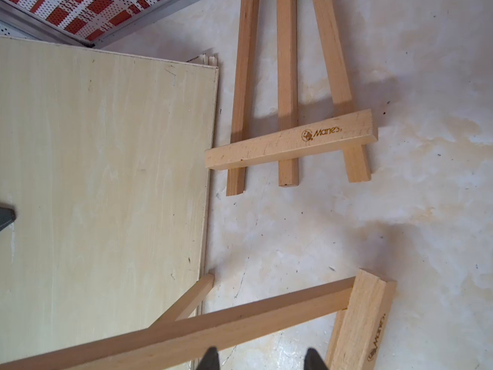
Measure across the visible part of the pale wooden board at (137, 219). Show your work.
Physical size ≈ 25.2 cm
Edges: (15, 209), (205, 225)
Apparent size = √((205 - 15)² + (225 - 209)²) = 191 px
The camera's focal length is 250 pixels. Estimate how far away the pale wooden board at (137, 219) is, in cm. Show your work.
Depth = focal length × physical size / apparent size = 250 × 25.2 / 191 = 33.0 cm
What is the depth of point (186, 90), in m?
0.36
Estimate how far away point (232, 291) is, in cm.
34.3
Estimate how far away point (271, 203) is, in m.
0.31
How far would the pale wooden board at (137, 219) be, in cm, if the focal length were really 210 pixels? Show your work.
Depth = focal length × physical size / apparent size = 210 × 25.2 / 191 = 27.7 cm
